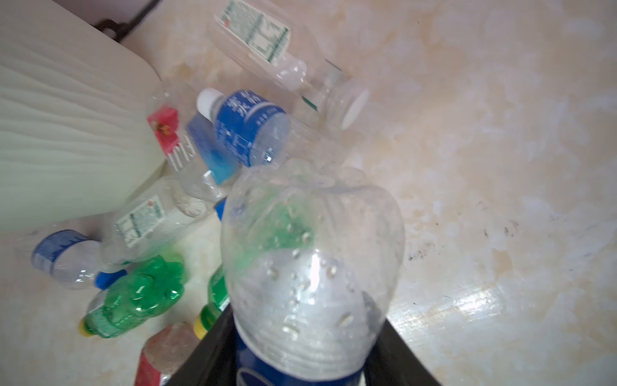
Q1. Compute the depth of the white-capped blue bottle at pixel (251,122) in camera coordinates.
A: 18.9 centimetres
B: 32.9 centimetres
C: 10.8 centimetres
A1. A: 18.9 centimetres

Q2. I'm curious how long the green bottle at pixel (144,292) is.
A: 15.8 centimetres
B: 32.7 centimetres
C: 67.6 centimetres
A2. A: 15.8 centimetres

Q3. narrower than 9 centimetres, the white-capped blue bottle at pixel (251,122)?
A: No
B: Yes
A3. B: Yes

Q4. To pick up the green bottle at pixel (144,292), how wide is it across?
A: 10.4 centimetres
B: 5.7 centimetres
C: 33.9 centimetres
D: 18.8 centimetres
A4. B: 5.7 centimetres

